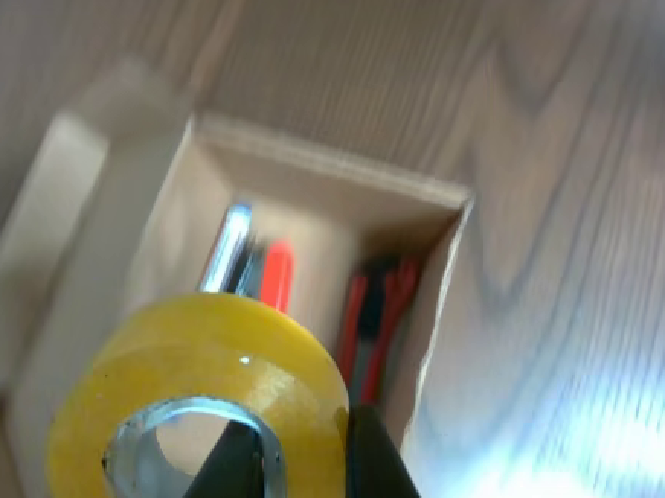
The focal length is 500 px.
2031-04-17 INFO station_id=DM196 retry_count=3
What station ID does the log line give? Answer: The log line gives the station ID as DM196.
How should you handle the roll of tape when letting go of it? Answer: I should lower it gently until it is supported, then open my fingers slowly so it doesn't drop or roll away.
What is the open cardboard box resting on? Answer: The box is resting on a surface with a wood-grain pattern.
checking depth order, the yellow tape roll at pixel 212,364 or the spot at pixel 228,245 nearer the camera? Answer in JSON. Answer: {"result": "yellow tape roll"}
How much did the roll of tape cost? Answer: I can't tell what the tape cost from what I see.
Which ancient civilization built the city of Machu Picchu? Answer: Machu Picchu was built by the Inca, though in the 15th century rather than in ancient times.
